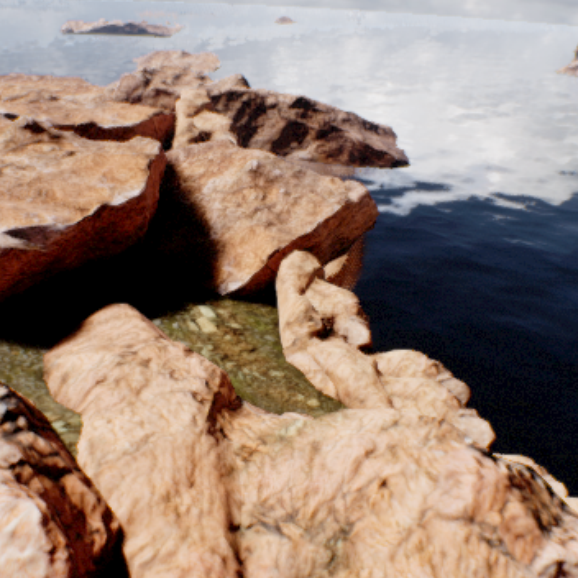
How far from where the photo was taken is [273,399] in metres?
36.1

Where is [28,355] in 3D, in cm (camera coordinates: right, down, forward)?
(-1712, 437, 3288)

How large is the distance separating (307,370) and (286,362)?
1.98 meters

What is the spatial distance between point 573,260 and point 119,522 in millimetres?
62537

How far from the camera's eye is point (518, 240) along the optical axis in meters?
70.7

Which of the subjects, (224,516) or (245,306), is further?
(245,306)

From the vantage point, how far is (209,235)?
55.6m

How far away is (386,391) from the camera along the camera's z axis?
39.0 metres

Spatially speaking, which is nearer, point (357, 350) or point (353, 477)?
point (353, 477)

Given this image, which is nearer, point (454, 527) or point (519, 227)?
point (454, 527)

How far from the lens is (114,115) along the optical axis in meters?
75.7

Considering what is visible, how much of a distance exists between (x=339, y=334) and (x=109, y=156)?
28.4 m

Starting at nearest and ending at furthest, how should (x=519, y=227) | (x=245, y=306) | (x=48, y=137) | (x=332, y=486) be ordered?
(x=332, y=486) < (x=245, y=306) < (x=48, y=137) < (x=519, y=227)

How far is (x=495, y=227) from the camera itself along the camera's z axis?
73.8 metres

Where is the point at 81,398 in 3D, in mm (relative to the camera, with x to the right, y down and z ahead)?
(-11940, 6249, 29034)

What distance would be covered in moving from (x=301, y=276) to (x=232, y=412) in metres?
20.1

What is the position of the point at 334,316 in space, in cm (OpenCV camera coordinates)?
(367, 232, 4598)

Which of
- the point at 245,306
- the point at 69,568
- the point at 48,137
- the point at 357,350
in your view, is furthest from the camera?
the point at 48,137

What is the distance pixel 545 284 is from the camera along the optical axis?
61344 millimetres

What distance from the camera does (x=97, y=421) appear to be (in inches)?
1049

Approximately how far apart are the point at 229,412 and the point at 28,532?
14178mm

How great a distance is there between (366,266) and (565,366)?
21522 mm

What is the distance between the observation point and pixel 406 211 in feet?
249
